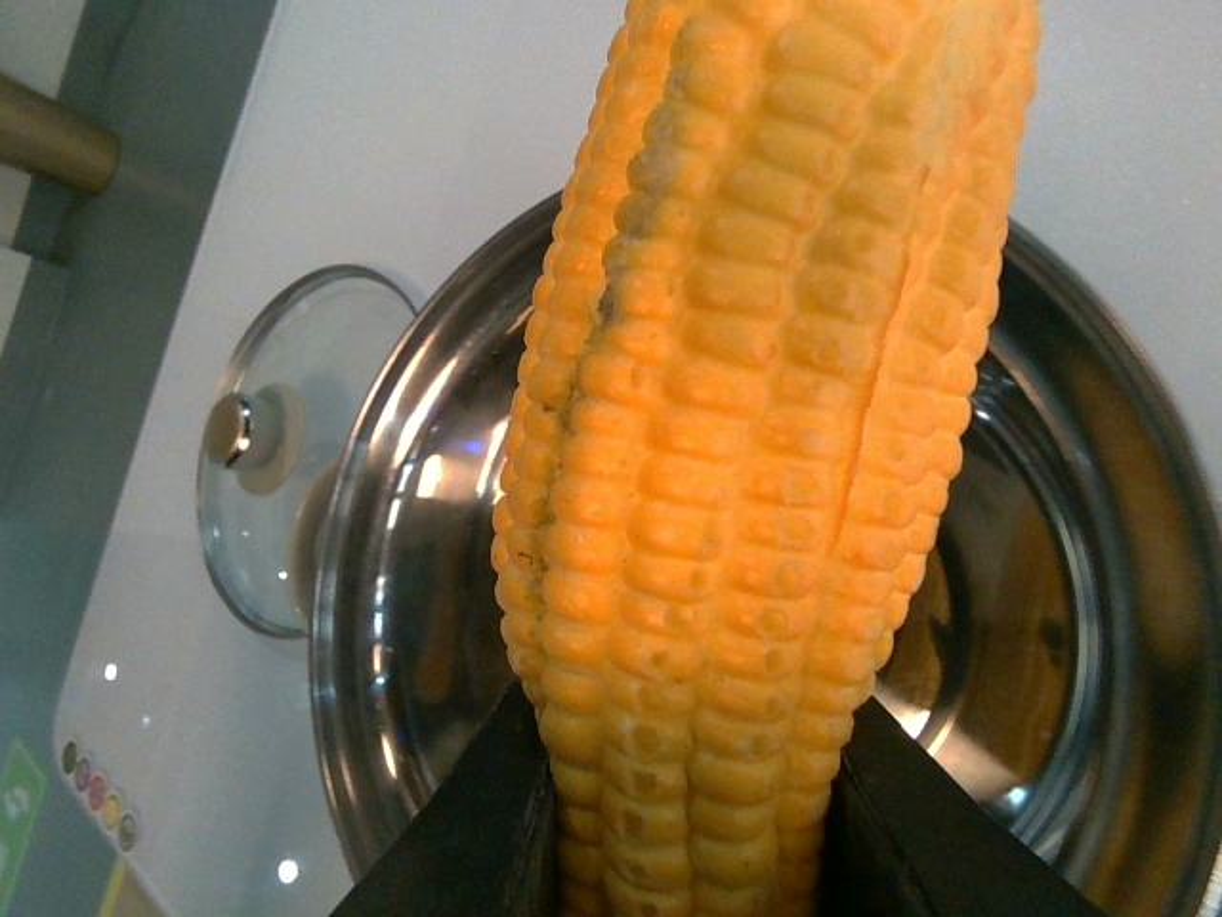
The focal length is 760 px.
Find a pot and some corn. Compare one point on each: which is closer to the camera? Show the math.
Pot: at (382, 572), depth ≈ 26.5 cm
Corn: at (764, 440), depth ≈ 6.7 cm
Depths: 6.7 < 26.5
Closer to the camera: corn
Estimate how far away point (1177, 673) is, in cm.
13.0
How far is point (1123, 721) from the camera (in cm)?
13.8
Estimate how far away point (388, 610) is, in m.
0.264
